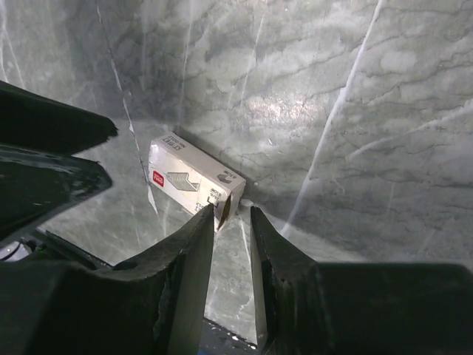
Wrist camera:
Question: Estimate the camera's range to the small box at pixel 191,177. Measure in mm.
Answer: 152 mm

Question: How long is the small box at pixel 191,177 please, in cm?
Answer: 5.8 cm

